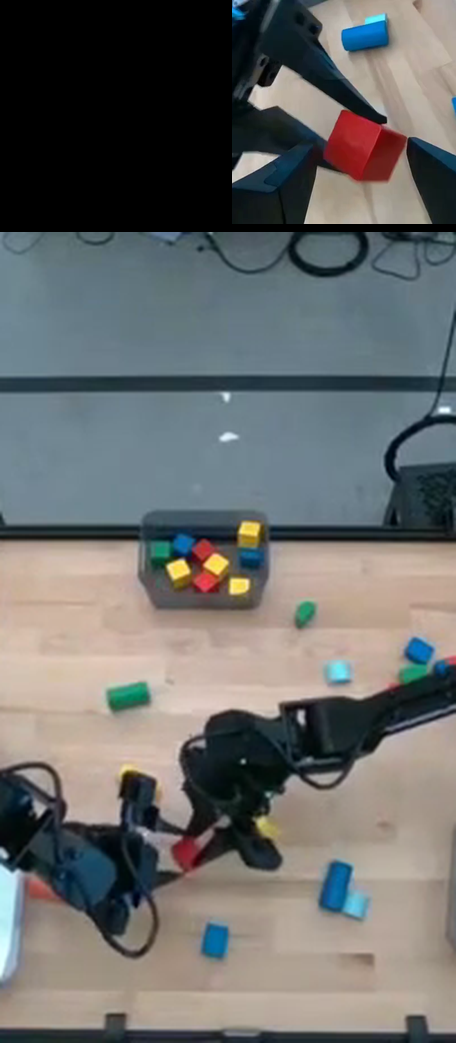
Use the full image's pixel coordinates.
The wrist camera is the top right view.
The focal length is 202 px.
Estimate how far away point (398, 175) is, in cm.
19.5
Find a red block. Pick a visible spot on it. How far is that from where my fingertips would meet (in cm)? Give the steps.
Where the fingertips would meet: pixel (363, 149), depth: about 11.0 cm
Red block: pixel (362, 149), depth: about 9.3 cm
Ahead = object depth - fingertip depth = 9.3 - 11.0 = -1.7 cm
Right of the fingertips: about -0.1 cm
Down from the fingertips: about -0.3 cm
Total distance = sqrt(ahead^2 + right^2 + down^2) = sqrt((-1.7)^2 + (-0.1)^2 + (-0.3)^2) = 1.7 cm
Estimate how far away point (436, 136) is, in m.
0.20
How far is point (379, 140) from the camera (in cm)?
9.2
